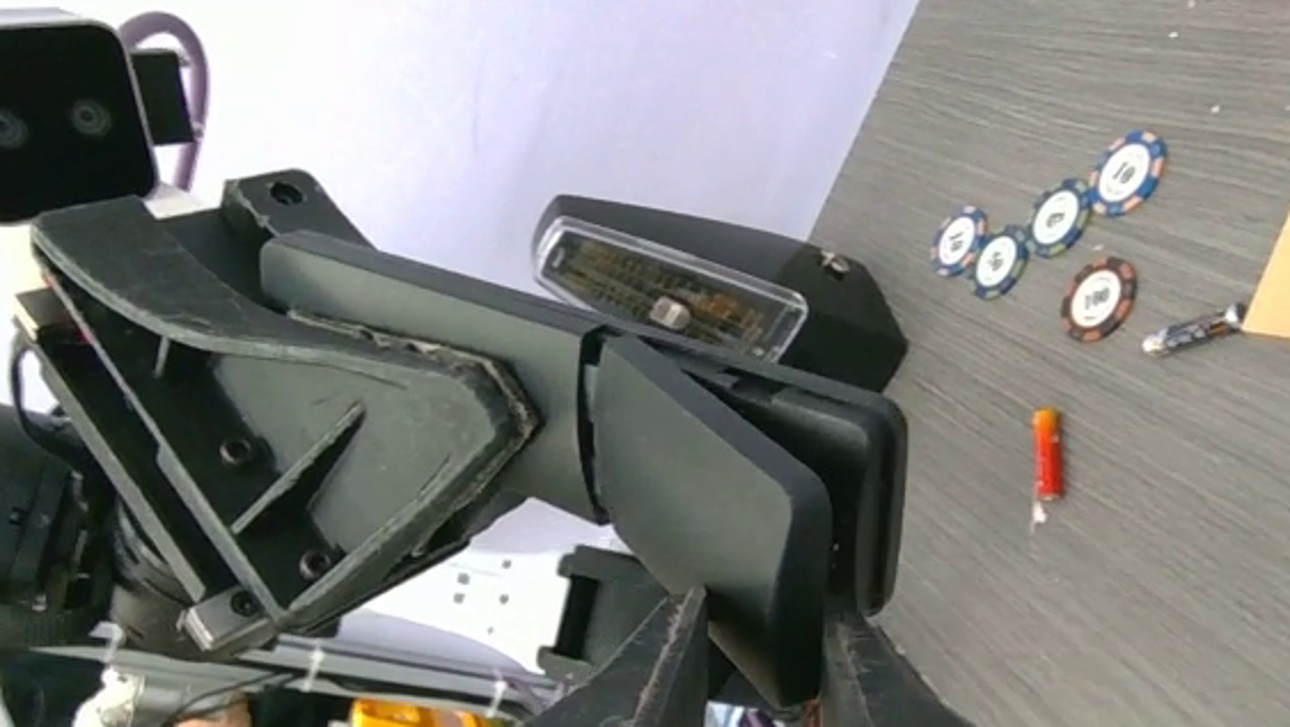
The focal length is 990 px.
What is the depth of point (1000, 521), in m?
0.469
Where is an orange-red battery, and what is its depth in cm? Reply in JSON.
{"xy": [1048, 446], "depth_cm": 44.4}
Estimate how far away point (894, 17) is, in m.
0.718
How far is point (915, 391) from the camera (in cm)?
54.8
